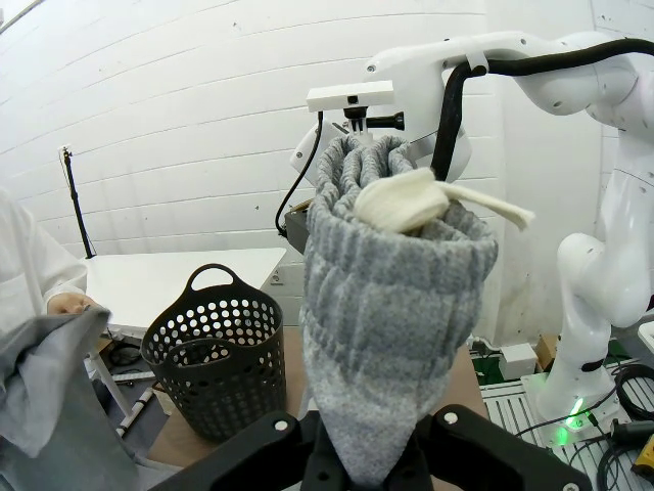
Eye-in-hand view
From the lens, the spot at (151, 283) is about 1.22 m away.
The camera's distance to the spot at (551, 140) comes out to 1.46 m.
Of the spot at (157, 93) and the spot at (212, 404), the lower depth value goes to the spot at (212, 404).
